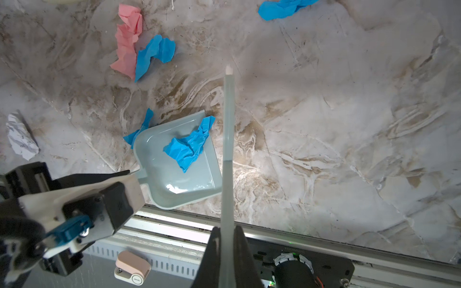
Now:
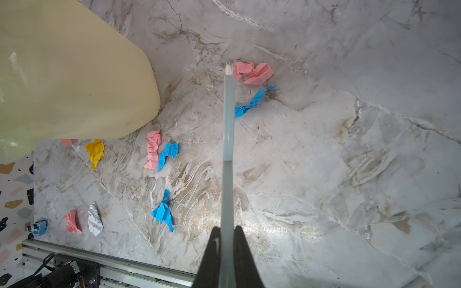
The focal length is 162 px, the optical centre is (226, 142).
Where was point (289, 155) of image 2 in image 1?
[333, 91]
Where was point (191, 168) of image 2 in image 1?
[190, 85]
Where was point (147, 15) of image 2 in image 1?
out of view
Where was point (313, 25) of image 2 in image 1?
out of view
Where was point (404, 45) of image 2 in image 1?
out of view
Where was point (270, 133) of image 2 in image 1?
[317, 55]
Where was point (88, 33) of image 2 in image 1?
out of view
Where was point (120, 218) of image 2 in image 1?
[69, 139]
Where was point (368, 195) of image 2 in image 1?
[398, 149]
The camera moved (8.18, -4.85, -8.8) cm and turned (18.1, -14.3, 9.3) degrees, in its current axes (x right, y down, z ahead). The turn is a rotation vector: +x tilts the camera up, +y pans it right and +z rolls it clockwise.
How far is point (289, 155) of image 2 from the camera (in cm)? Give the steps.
Match in image 1: (333, 91)
Lens distortion: small
Corrected for the turn = (333, 91) rotated by (-18.1, 14.3, -9.3) degrees = (385, 116)
Parallax in x = 385 − 289 = 96 px
Pixels from centre = 385 − 226 = 159 px
Depth = (focal length × move right − pixels from centre × move ahead) ÷ parallax = (162 × 8.18 − 159 × (-8.8)) ÷ 96 = (1325.16 − (-1399.2)) ÷ 96 = 2724.36 ÷ 96 = 28.4 cm
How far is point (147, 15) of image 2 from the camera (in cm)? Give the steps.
Match in image 1: out of view, so can't triangulate
Depth by eye ≈ 40.7 cm
